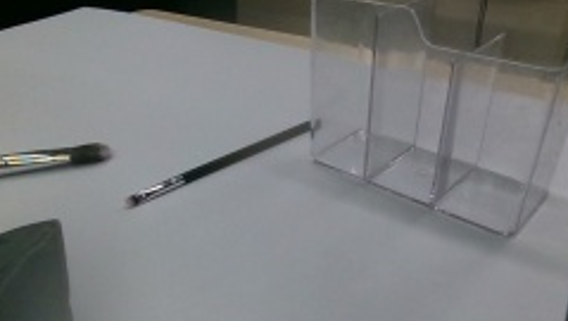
### In this photo, does the spot at (550,129) lie less than 9.8 cm from the point the shot was taken from?
no

### Which one is deeper in the image, the spot at (379,267) or the thin black brush @ (219,165)?
thin black brush @ (219,165)

### Is distance camera to the spot at (27,315) smaller than 17 cm?
yes

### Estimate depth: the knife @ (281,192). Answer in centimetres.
not in this picture

